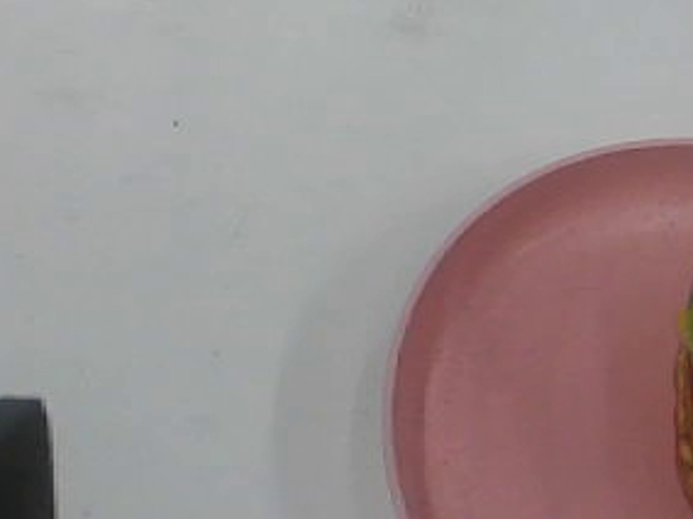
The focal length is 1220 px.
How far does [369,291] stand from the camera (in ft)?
1.37

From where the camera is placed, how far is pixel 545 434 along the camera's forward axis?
0.38 m

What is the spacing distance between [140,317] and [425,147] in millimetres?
123

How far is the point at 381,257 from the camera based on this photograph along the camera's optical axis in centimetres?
42.6

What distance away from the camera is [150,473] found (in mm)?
383

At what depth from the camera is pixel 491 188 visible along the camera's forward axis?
0.44 metres

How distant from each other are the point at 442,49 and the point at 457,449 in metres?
0.18

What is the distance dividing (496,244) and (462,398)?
54 millimetres

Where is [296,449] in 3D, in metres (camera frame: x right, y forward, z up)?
(-0.015, 0.385, -0.059)

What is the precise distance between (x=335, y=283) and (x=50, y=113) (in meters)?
0.14

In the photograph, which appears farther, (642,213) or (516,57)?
(516,57)

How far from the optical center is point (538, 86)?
0.47 meters

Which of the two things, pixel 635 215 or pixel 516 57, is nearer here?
pixel 635 215

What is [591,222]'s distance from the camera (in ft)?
1.36

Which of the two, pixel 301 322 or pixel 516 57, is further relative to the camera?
pixel 516 57

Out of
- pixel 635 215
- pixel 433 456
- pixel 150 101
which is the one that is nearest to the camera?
pixel 433 456

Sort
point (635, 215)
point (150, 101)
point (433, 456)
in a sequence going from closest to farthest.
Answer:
point (433, 456) < point (635, 215) < point (150, 101)

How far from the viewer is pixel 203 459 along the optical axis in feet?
1.26

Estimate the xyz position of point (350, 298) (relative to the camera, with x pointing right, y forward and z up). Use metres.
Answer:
(0.001, 0.417, -0.013)

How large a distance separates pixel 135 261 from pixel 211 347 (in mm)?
46

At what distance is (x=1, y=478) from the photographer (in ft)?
0.34

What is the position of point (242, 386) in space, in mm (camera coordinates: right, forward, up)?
(-33, 399, -41)

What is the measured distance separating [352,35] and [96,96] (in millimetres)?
105
